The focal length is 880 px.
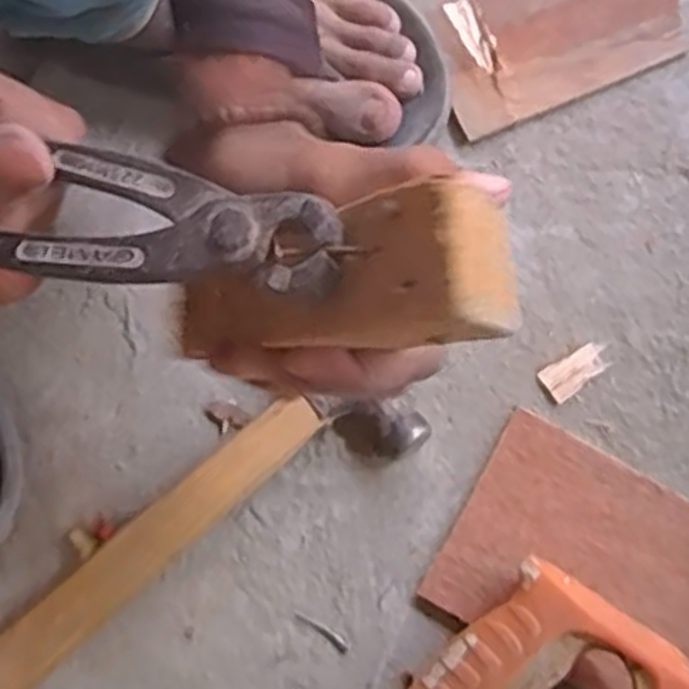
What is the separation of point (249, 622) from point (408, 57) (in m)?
0.30

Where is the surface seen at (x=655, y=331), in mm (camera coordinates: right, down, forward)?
(162, -6, 442)

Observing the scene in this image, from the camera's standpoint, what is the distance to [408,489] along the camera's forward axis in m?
0.44

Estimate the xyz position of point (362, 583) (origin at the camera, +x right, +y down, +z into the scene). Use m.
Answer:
(0.010, 0.116, 0.435)

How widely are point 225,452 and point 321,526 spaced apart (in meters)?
0.06

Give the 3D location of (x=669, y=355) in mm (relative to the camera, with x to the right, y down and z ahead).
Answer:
(167, 6, 439)

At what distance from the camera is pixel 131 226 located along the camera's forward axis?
49.0 centimetres

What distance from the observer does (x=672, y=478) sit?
1.389ft

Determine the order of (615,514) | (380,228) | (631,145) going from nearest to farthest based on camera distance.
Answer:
(380,228)
(615,514)
(631,145)

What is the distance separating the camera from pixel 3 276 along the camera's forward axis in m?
0.27

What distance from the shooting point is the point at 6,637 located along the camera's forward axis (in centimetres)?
43.2

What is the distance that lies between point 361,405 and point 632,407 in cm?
13.7

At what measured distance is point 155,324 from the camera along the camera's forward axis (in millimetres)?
487

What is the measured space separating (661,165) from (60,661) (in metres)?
0.39

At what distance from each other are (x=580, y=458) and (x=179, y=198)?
0.868 ft

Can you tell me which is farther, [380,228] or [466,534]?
[466,534]

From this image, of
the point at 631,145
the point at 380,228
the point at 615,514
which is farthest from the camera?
the point at 631,145

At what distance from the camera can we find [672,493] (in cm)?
41.9

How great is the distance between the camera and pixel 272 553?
0.44m

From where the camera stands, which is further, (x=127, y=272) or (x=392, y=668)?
(x=392, y=668)

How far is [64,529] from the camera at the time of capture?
0.46 m

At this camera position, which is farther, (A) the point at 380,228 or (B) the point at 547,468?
(B) the point at 547,468

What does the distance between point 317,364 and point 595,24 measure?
1.023 ft
